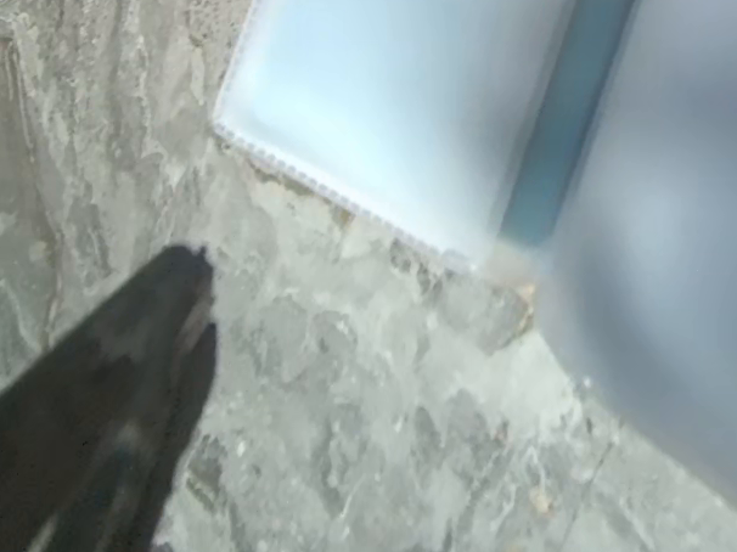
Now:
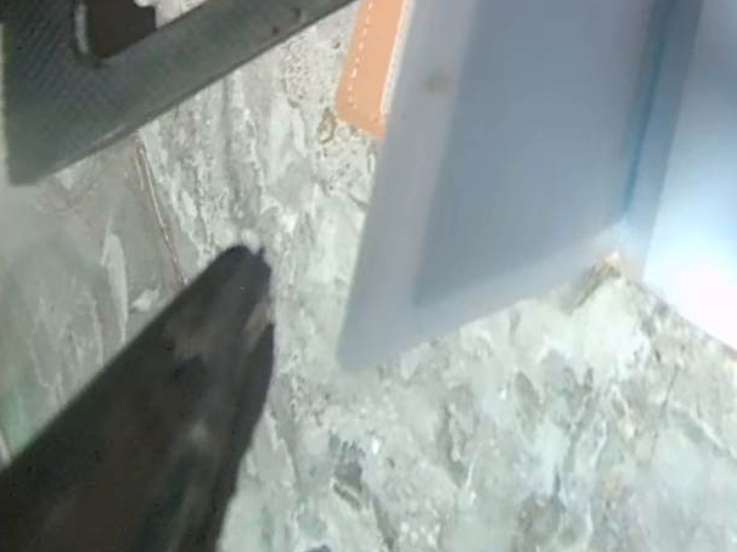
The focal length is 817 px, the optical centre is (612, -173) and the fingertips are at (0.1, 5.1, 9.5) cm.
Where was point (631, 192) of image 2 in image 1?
[554, 227]
